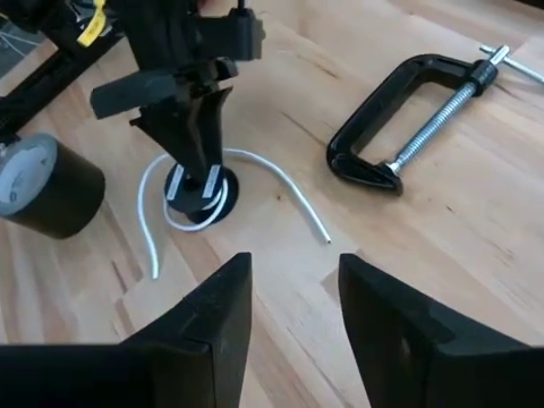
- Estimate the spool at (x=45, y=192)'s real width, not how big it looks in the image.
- 0.122 metres.
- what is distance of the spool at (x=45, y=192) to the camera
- 0.383 metres.
